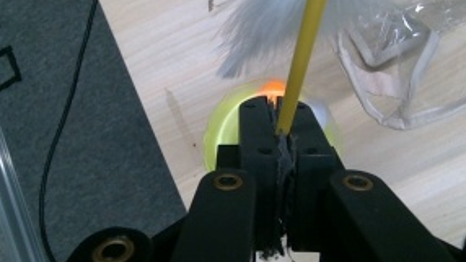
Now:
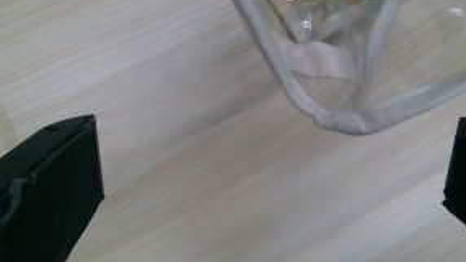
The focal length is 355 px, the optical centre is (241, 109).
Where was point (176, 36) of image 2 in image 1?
[283, 56]
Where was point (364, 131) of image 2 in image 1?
[403, 128]
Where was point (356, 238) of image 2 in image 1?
[397, 194]
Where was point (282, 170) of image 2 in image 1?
[350, 147]
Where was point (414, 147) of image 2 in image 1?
[443, 137]
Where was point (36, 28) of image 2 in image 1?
[193, 48]
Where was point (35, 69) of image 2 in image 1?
[193, 75]
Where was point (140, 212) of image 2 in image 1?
hidden
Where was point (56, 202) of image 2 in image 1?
on the gripper
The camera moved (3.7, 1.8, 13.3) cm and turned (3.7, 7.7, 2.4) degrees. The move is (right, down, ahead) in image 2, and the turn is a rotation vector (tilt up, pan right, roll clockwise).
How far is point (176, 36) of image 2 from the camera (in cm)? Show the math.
Match in image 1: (283, 56)
Lens distortion: small
Without the rotation = (283, 56) rotated by (-3.7, -7.7, -2.4) degrees = (233, 79)
Shift in x = 233 - 176 = 57 px
Pixels from centre = 233 - 241 = -8 px
Depth = (focal length * move right - pixels from centre * move ahead) / shift = (355 * 3.7 - (-8) * 13.3) / 57 = (1313.5 - (-106.4)) / 57 = 1419.9 / 57 = 24.9 cm
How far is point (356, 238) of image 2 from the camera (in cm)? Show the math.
Match in image 1: (397, 194)
Lens distortion: small
Without the rotation = (397, 194) rotated by (-3.7, -7.7, -2.4) degrees = (349, 208)
Shift in y = 208 - 238 = -30 px
Pixels from centre = 208 - 109 = 99 px
Depth = (focal length * move down - pixels from centre * move ahead) / shift = (355 * 1.8 - 99 * 13.3) / (-30) = (639 - 1316.7) / (-30) = -677.7 / (-30) = 22.6 cm
